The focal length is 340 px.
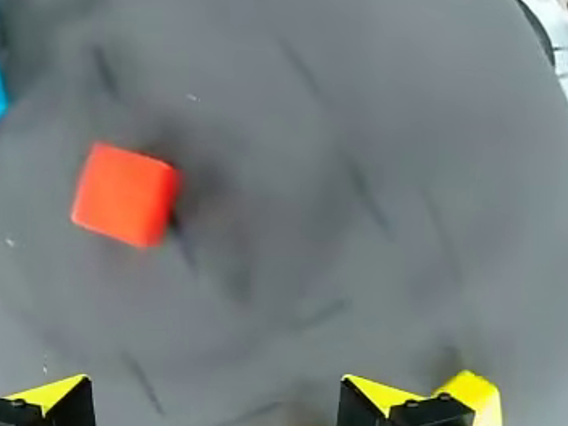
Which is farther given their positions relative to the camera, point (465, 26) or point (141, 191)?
point (465, 26)

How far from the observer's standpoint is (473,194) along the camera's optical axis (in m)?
0.165

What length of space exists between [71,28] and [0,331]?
0.541ft

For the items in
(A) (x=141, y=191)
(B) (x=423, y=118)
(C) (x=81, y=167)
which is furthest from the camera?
(B) (x=423, y=118)

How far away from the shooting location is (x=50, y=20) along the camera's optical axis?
133 millimetres

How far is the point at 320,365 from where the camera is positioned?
0.484ft

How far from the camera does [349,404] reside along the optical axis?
92mm

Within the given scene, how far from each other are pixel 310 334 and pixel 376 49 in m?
0.146

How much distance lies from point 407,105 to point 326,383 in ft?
0.465

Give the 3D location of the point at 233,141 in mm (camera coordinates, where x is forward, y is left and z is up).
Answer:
(145, 21, 31)

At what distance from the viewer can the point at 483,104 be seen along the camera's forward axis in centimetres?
17.0

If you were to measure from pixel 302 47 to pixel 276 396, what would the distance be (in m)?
0.167

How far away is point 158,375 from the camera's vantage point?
135 millimetres

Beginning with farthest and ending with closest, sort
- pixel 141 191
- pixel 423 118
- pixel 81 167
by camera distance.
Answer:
pixel 423 118 → pixel 81 167 → pixel 141 191

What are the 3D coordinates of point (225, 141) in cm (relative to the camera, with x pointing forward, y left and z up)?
(14.4, 2.5, 3.1)

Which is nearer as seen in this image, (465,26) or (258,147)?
(258,147)

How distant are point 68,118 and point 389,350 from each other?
19.1 centimetres

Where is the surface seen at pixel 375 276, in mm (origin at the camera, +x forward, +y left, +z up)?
(153, -43, -28)

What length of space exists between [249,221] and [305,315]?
4.8 cm

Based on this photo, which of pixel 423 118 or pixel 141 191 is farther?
pixel 423 118

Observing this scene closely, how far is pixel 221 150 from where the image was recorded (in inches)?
5.67

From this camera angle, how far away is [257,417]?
0.464 feet

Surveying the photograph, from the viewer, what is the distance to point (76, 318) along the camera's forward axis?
5.09 inches
